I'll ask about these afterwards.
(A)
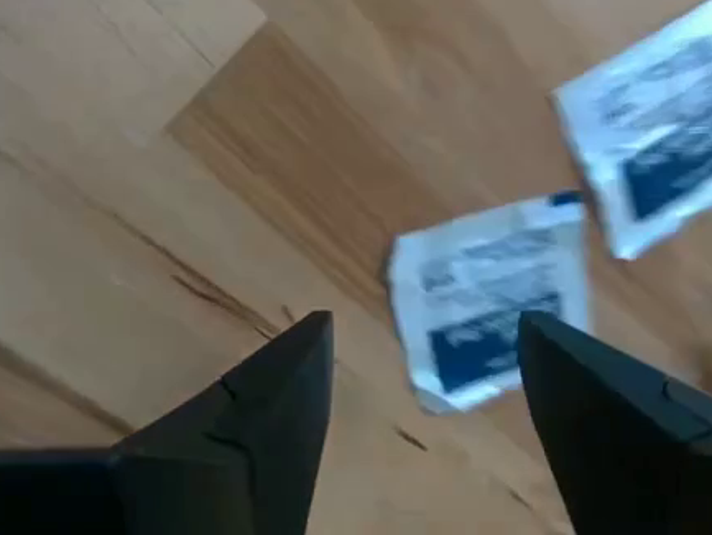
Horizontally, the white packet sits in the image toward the right.
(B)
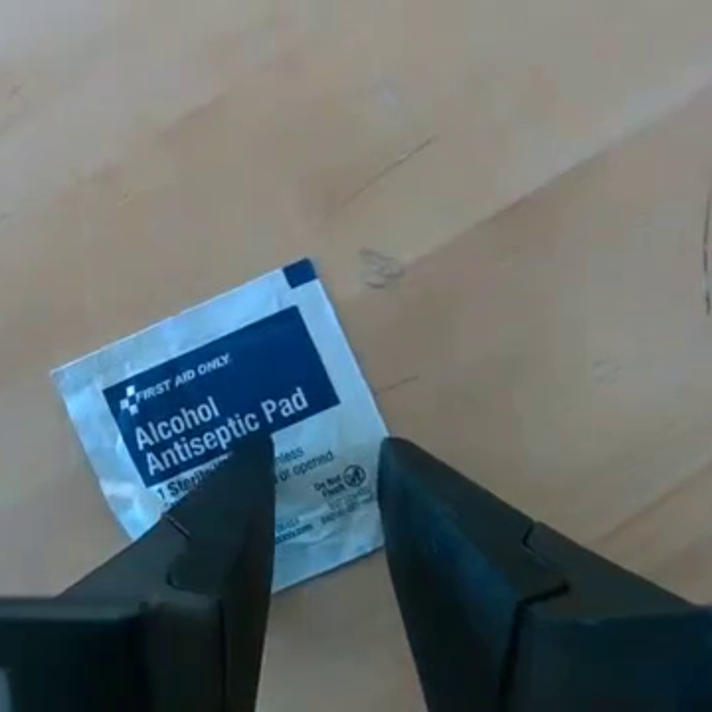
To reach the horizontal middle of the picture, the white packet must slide right.
